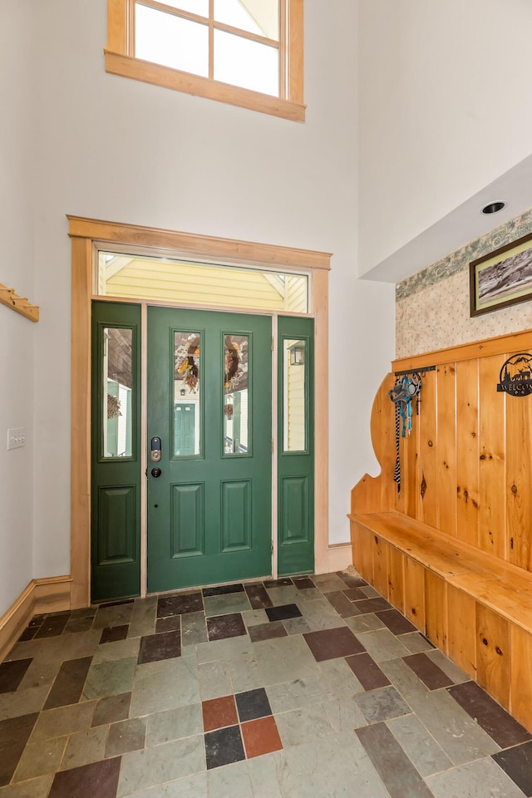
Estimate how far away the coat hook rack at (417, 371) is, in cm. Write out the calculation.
Opposite edges: (394, 374), (435, 368)
Physical size ~ 31.9 cm
Size in pixels = sqrt((435 - 394)**2 + (374 - 368)**2) = 41 px
Focal length ~ 360 px
Depth = focal length * physical size / size in pixels = 360 * 31.9 / 41 = 280.1 cm
